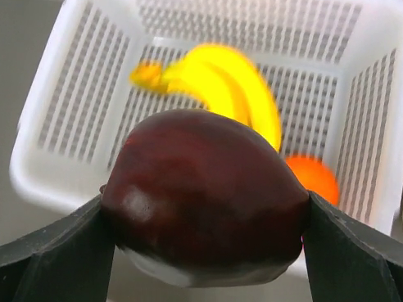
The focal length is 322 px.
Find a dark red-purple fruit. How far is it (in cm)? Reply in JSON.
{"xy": [209, 196], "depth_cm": 10.6}
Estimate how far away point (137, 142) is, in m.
0.117
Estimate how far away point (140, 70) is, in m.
0.353
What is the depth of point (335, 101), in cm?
37.8
